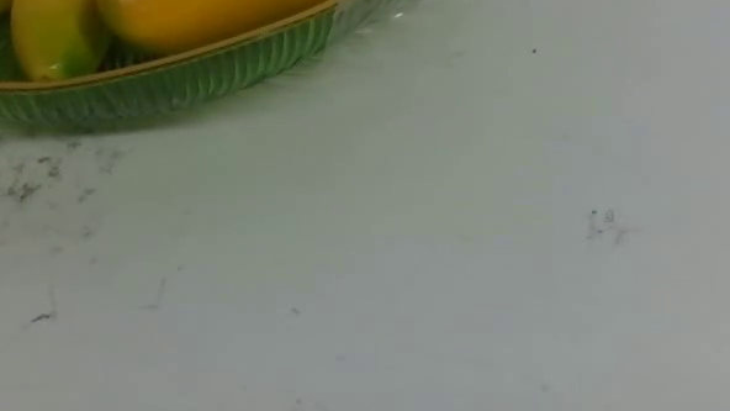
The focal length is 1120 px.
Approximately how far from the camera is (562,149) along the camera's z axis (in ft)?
1.108

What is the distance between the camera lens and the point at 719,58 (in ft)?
1.172

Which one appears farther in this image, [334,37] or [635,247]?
[334,37]

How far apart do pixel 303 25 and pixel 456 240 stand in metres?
0.088

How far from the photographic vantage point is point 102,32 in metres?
0.383

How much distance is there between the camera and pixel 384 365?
0.287 meters

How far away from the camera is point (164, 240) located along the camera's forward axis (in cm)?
33.8

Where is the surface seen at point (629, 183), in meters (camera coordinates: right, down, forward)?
(0.077, -0.007, 0.321)

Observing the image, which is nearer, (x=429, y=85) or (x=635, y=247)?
(x=635, y=247)

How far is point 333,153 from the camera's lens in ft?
1.166

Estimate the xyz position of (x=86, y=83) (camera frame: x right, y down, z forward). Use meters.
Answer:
(-0.082, -0.036, 0.341)

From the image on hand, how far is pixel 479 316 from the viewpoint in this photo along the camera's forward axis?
0.294 meters

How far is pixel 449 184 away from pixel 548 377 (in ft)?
0.265

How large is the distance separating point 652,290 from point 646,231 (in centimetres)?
2.2

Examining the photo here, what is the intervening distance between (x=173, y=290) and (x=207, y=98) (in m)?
0.078

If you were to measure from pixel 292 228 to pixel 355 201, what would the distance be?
0.021m

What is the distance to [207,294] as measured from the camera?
1.045ft

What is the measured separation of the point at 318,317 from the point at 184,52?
0.115 meters

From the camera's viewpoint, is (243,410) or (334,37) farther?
(334,37)

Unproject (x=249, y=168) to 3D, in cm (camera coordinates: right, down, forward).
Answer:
(-3.6, -1.2, 35.7)

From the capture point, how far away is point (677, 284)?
28.9 cm
